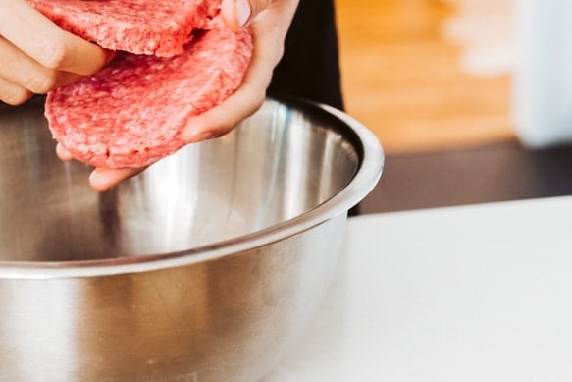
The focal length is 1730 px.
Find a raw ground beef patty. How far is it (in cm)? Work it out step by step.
Location: (147, 98)
Endpoints: (58, 140), (251, 46)
Size in the image = √((251 - 58)² + (140 - 46)²) = 215 px
Real size ≈ 9.9 cm
Depth = focal length · real size / size in the image = 1730 · 9.9 / 215 = 79.7 cm
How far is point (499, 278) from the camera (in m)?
0.89
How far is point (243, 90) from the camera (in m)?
0.79
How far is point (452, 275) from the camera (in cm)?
89.9
